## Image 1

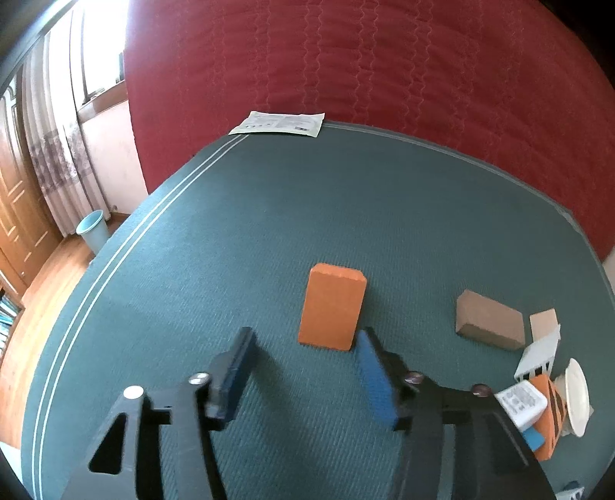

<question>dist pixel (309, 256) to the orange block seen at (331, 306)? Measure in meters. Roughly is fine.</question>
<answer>0.06m</answer>
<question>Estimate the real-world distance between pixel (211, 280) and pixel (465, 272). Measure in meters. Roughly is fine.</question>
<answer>0.19m</answer>
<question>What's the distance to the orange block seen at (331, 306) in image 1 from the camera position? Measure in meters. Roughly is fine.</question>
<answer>0.12m</answer>
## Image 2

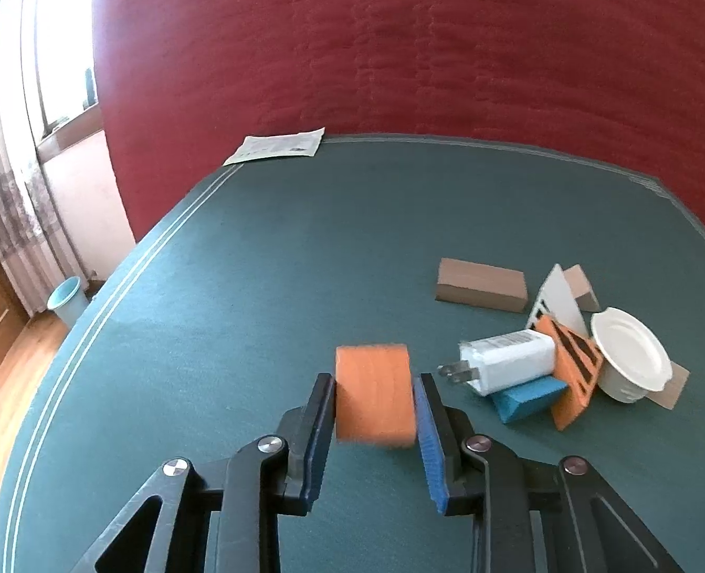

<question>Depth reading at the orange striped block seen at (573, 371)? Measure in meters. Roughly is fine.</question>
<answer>0.12m</answer>
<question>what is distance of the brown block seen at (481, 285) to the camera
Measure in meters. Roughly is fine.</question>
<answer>0.19m</answer>
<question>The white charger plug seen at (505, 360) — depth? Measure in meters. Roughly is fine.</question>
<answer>0.13m</answer>
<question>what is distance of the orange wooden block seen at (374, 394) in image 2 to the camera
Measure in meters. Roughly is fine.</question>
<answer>0.11m</answer>
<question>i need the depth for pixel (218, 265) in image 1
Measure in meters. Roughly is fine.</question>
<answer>0.16m</answer>
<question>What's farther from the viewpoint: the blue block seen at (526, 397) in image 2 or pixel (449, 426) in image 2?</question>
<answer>the blue block seen at (526, 397) in image 2</answer>
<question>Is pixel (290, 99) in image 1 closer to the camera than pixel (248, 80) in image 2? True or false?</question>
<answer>true</answer>
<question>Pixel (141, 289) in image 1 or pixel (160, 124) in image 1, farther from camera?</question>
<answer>pixel (160, 124) in image 1</answer>
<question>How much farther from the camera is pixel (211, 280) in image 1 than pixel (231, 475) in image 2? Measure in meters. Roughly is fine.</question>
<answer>0.09m</answer>
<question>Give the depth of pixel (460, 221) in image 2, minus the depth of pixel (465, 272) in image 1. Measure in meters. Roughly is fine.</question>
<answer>0.12m</answer>
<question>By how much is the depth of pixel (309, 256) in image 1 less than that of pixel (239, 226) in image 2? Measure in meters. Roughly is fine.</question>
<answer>0.13m</answer>
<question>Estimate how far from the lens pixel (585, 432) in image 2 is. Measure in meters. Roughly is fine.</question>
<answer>0.12m</answer>
